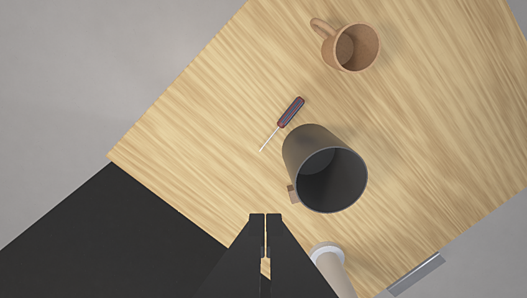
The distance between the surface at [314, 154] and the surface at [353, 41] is 234 millimetres.
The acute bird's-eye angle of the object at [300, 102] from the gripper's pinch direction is 52°.
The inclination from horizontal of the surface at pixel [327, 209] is 88°.
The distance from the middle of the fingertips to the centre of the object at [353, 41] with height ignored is 202 millimetres.
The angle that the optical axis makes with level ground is 70°.
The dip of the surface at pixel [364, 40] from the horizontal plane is 85°.
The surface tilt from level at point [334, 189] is 89°.
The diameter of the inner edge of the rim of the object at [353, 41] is 71 millimetres.
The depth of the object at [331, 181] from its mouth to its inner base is 147 millimetres.
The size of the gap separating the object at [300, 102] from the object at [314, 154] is 19 millimetres.
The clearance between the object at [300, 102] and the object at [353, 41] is 77 millimetres.
